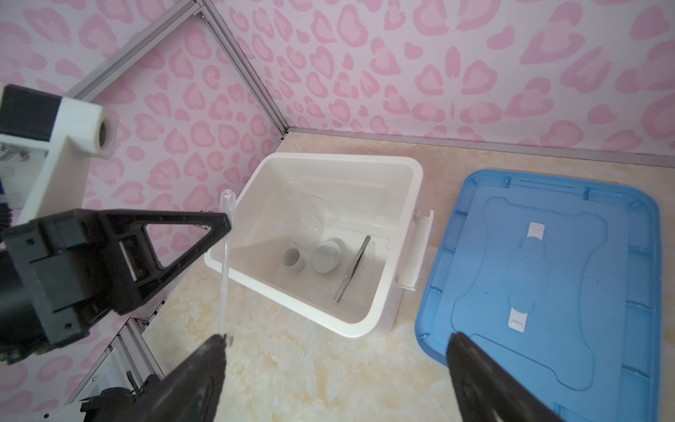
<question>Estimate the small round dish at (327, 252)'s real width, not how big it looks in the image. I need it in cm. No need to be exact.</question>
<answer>around 6 centimetres</answer>
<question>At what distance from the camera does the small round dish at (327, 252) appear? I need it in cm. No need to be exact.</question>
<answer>around 49 centimetres</answer>
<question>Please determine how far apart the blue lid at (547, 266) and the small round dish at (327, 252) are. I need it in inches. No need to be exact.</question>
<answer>around 14 inches</answer>
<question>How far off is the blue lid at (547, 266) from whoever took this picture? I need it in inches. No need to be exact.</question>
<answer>around 14 inches</answer>
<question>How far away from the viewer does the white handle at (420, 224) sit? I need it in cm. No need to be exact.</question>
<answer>around 30 centimetres</answer>
